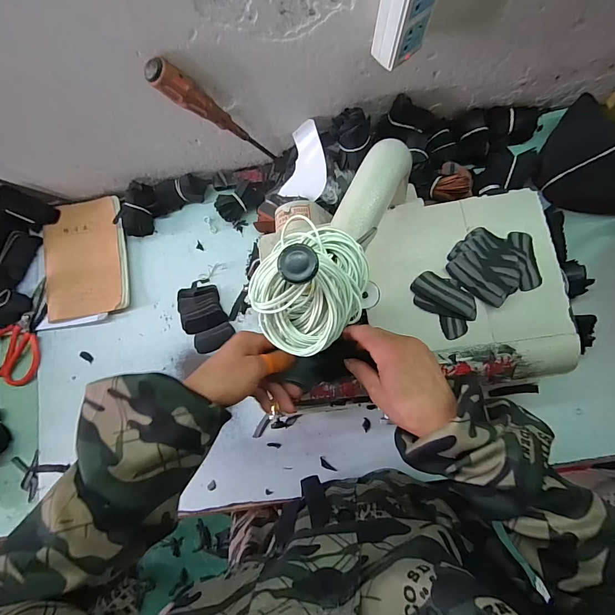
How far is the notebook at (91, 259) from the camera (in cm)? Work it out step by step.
Edge pixels: (86, 201), (86, 317)
Physical size across the line of sight ≈ 20.1 cm
Apparent size = 317 - 201 = 116 px
Focal length ≈ 350 px
Depth = focal length * physical size / apparent size = 350 * 20.1 / 116 = 60.6 cm
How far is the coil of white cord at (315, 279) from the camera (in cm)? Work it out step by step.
Edge pixels: (350, 235), (273, 346)
Physical size across the line of sight ≈ 8.6 cm
Apparent size = sqrt((350 - 273)^2 + (346 - 235)^2) = 135 px
Depth = focal length * physical size / apparent size = 350 * 8.6 / 135 = 22.3 cm
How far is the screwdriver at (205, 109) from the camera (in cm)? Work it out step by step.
Edge pixels: (145, 63), (276, 159)
Physical size across the line of sight ≈ 22.3 cm
Apparent size = sqrt((276 - 145)^2 + (159 - 63)^2) = 162 px
Depth = focal length * physical size / apparent size = 350 * 22.3 / 162 = 48.2 cm
